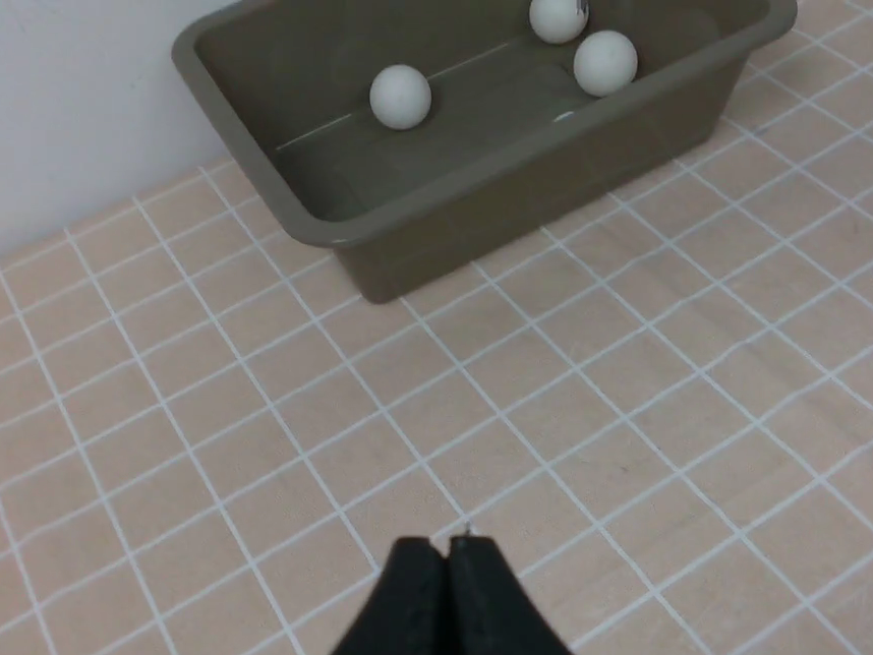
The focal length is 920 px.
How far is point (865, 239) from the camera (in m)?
0.502
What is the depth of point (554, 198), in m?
0.518
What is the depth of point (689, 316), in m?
0.484
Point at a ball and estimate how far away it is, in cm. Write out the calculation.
Location: (401, 87)
Endpoints: (400, 64), (400, 129)
Apparent span = 129 − 64 = 65 px
Physical span ≈ 3.9 cm
Distance from the camera = focal length × physical span ÷ apparent span = 920 × 3.9 ÷ 65 = 55.2 cm
